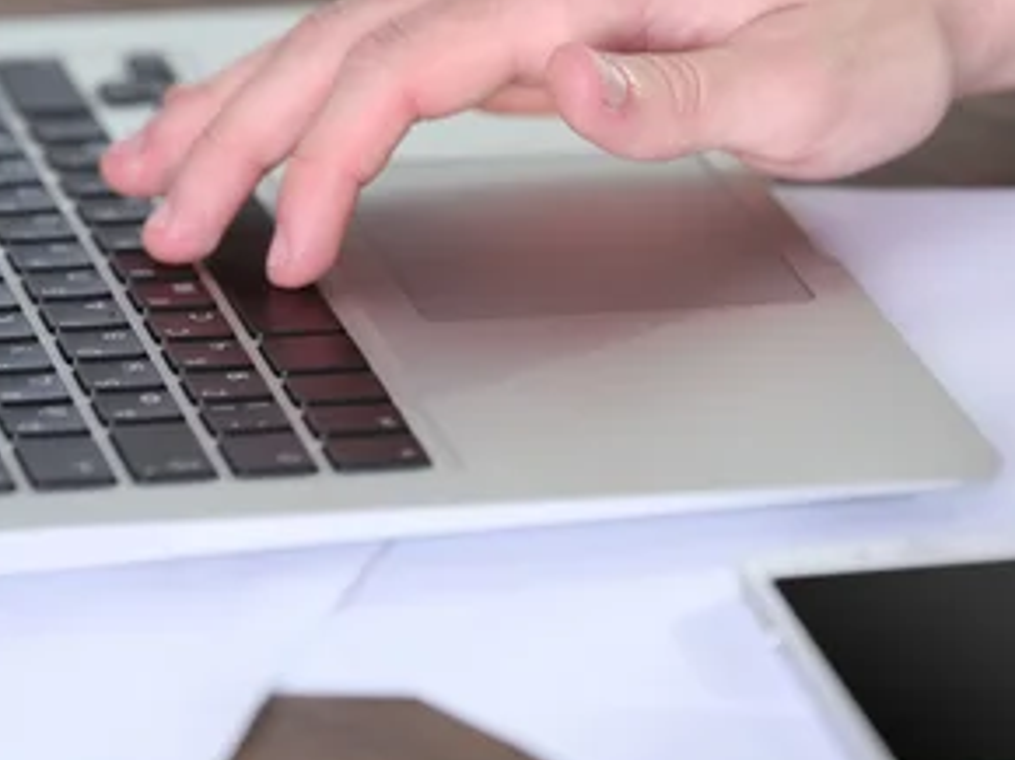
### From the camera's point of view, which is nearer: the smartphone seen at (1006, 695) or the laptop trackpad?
The smartphone.

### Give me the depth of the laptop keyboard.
37.9 inches.

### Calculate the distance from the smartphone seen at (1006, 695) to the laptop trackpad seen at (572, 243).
7.7 inches.

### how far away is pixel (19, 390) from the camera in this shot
36.1 inches.

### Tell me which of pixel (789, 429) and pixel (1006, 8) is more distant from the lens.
Pixel (1006, 8).

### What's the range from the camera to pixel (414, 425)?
36.0 inches.

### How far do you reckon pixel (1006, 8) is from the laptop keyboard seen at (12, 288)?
9.4 inches.

